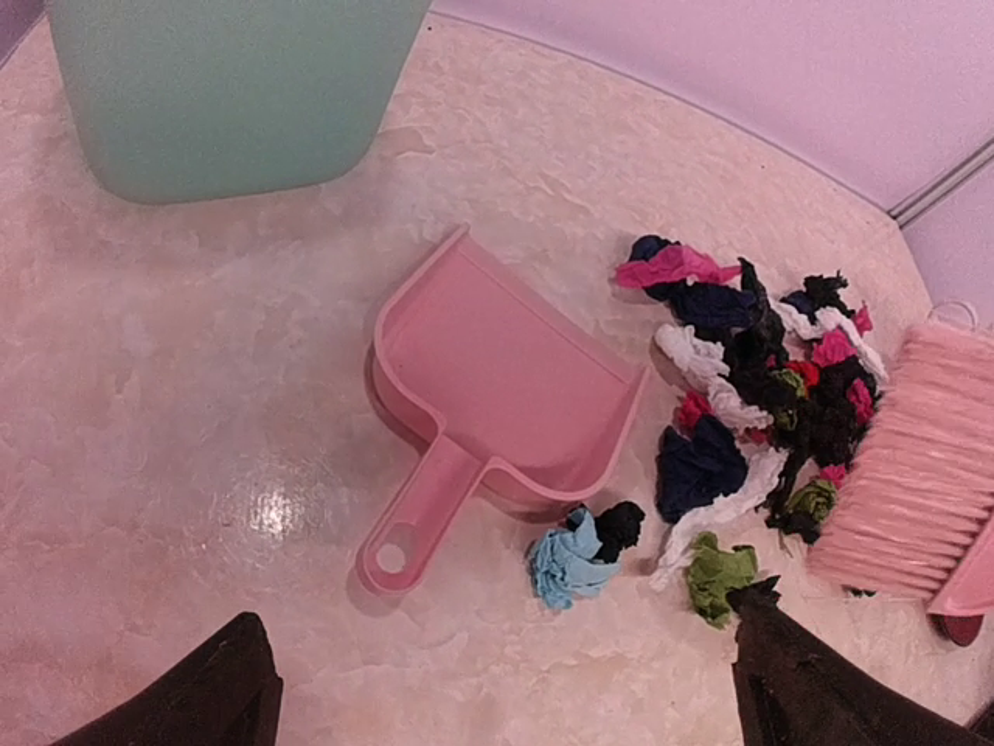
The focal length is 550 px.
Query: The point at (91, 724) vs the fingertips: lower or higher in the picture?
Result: lower
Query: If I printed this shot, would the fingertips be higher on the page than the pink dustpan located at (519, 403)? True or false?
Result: false
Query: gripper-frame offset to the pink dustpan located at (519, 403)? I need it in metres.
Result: right 0.011, down 0.057, forward 0.196
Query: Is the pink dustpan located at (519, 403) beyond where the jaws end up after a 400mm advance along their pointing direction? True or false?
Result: false
